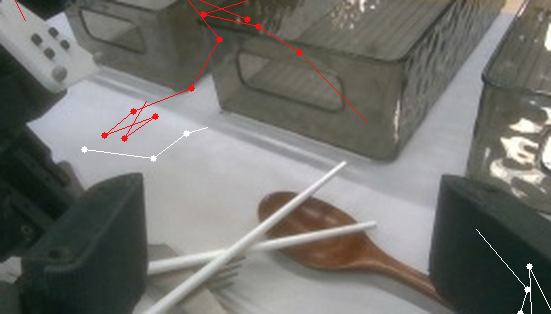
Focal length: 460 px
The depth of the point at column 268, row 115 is 34.3 cm.
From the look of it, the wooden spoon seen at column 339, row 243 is 24.5 cm from the camera.
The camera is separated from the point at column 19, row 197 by 20.4 cm.
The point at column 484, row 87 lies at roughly 23.3 cm from the camera.
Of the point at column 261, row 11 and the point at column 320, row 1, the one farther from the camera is the point at column 320, row 1.
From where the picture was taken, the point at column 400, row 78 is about 26.2 cm away.
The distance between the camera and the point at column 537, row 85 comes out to 35.1 cm.
